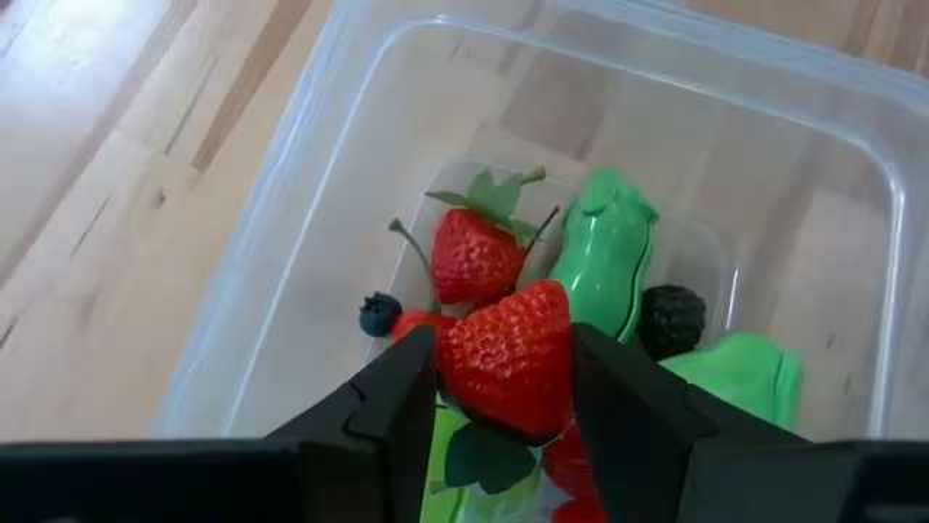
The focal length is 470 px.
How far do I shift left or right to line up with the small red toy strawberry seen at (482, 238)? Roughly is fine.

Left by 6 mm

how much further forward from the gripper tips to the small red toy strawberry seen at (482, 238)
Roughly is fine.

46 mm

